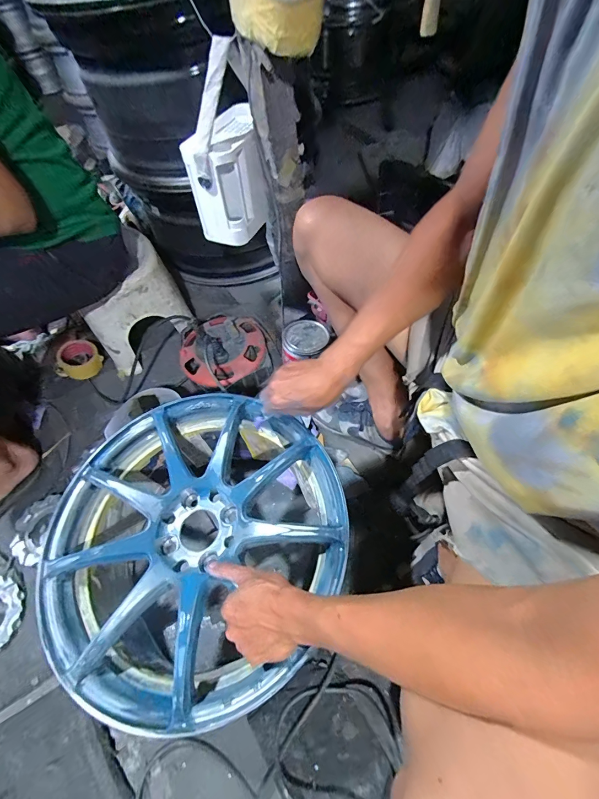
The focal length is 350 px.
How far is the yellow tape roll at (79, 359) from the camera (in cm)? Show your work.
Endpoints: (55, 359), (104, 359)
Real span: about 12.4 cm
Apparent span = 104 - 55 = 49 px
Distance = focal length * real span / apparent span = 350 * 12.4 / 49 = 88.6 cm
